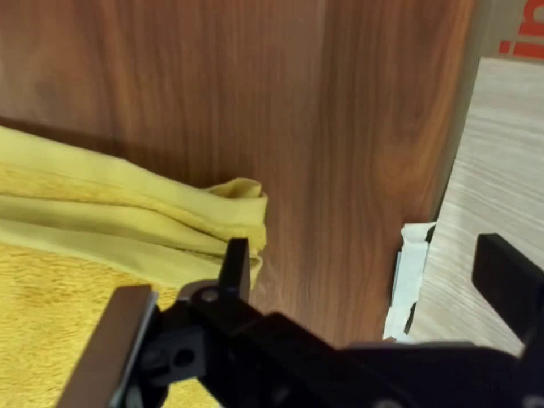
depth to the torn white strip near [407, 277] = 30.9 centimeters.
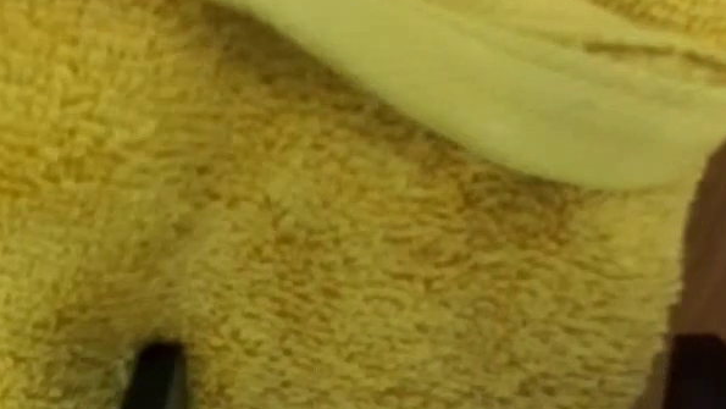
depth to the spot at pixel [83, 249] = 14.3 centimeters.
